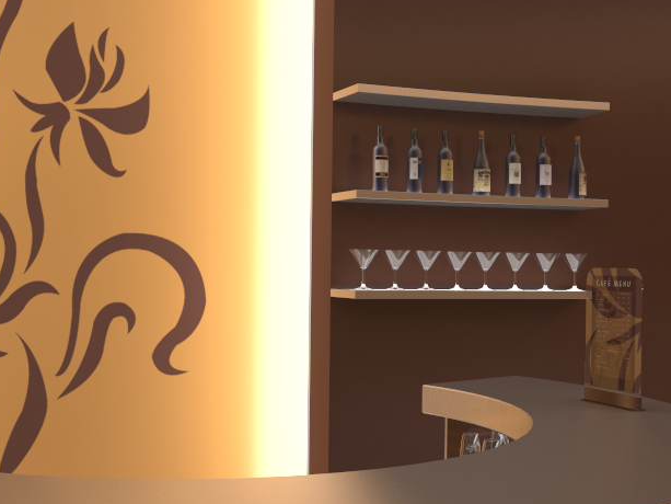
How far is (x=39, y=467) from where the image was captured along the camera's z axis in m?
4.35

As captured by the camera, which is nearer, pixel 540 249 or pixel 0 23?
pixel 0 23

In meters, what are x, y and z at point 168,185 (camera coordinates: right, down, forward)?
(-0.81, -0.32, 4.70)

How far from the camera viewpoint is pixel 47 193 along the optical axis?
438cm

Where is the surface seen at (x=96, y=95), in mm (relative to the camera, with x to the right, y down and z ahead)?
(-1114, -728, 4511)

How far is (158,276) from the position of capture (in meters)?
4.67

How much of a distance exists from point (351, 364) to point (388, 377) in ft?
0.63

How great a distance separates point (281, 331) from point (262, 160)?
0.89 metres

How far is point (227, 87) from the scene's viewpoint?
488 cm

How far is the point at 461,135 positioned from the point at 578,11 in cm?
87

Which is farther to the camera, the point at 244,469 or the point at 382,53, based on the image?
the point at 244,469

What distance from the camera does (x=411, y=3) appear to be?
14.7 ft

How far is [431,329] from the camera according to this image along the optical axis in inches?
177

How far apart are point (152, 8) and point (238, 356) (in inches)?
69.2

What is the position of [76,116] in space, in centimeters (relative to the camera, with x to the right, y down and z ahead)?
(-120, -62, 446)

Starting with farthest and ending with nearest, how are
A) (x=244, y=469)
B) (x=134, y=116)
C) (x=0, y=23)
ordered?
1. (x=244, y=469)
2. (x=134, y=116)
3. (x=0, y=23)

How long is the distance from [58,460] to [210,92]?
6.28ft

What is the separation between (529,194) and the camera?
4675mm

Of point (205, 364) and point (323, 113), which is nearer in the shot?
point (323, 113)

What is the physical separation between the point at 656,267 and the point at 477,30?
1.46m

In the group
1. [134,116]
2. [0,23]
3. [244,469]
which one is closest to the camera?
[0,23]

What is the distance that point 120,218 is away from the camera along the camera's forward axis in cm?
457

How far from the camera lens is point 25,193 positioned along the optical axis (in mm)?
4329
